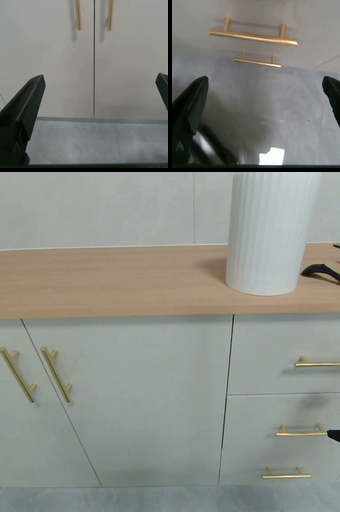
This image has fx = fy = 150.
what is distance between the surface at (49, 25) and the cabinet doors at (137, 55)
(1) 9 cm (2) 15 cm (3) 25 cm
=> (3) 25 cm
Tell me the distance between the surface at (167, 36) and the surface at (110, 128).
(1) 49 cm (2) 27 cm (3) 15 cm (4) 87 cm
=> (1) 49 cm
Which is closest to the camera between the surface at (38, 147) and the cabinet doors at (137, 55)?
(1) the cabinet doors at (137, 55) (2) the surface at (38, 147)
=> (1) the cabinet doors at (137, 55)
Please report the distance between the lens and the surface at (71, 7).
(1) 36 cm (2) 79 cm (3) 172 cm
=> (1) 36 cm
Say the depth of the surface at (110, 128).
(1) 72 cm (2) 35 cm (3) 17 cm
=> (1) 72 cm
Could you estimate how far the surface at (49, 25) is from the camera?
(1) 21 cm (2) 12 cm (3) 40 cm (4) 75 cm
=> (3) 40 cm
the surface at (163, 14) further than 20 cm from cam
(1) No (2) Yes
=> (2) Yes
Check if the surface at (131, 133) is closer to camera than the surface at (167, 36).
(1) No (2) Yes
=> (1) No
